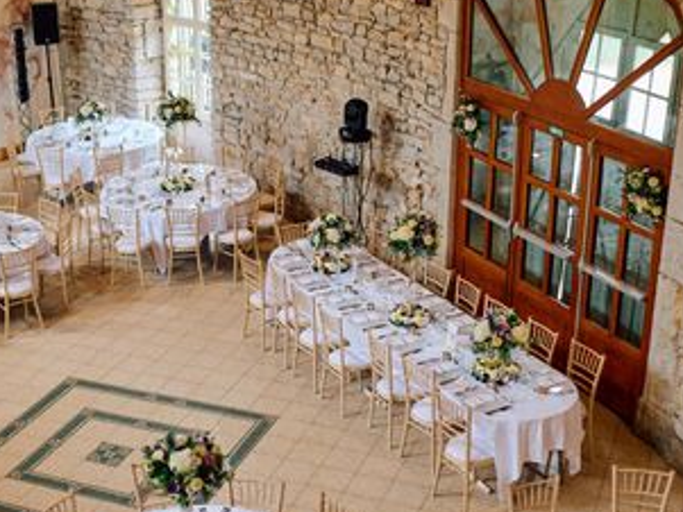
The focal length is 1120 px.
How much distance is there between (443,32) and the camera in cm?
1076

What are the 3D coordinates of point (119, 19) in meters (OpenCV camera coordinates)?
(-3.02, -3.22, 15.21)

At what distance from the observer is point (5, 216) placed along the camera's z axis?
1192 cm

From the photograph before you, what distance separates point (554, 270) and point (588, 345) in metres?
0.80

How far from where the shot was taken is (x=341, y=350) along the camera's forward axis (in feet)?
31.5

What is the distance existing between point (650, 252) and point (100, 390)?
4.88 m

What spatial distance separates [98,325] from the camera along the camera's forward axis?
37.1 ft

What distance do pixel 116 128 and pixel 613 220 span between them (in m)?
7.61

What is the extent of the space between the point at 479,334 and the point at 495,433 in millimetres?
861

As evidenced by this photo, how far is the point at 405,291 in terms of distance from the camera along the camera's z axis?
33.8ft

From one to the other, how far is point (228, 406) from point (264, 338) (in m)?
1.31

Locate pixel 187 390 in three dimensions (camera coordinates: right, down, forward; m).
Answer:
(-1.39, 1.22, 10.03)

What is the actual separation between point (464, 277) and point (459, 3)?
273cm

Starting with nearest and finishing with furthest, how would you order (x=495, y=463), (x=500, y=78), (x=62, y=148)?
(x=495, y=463) → (x=500, y=78) → (x=62, y=148)

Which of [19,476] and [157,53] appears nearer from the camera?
[19,476]

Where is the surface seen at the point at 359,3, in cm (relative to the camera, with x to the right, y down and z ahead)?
(18, -261, 1171)

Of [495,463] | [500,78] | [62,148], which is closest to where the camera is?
[495,463]

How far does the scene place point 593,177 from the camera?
9.44m

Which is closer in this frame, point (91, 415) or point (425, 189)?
point (91, 415)

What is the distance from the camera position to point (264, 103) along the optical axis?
1359 centimetres

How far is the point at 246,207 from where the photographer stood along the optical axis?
12382 millimetres

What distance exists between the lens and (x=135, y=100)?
1553 cm
